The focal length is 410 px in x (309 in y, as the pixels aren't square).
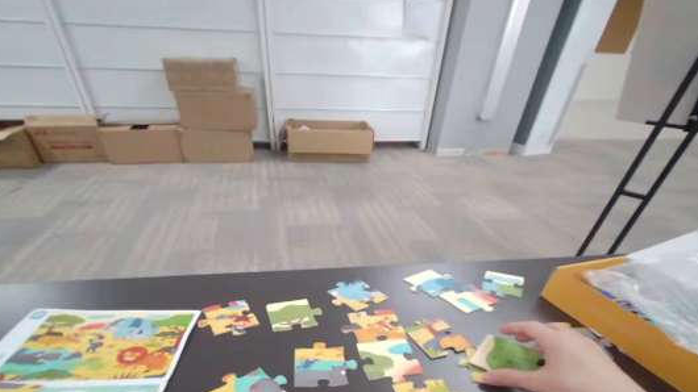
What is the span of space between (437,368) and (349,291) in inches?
6.77

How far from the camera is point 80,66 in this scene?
8.809 ft

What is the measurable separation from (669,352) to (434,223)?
1.629m

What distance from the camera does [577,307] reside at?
0.454 m

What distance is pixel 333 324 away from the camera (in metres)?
0.427

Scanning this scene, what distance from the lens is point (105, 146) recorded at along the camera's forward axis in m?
2.677

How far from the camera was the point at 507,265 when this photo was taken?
5.446ft

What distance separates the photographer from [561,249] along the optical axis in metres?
1.776

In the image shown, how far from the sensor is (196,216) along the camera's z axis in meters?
2.009

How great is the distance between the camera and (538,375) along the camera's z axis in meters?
0.306

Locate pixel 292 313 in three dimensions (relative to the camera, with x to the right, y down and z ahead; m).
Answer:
(-0.066, 0.180, 0.443)

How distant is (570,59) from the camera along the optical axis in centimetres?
295.4

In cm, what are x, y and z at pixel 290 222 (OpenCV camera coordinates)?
(-27.3, 17.6, 193.7)

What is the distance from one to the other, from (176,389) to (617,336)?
0.459 meters

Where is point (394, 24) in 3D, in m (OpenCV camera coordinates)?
(0.285, -1.339, 2.894)
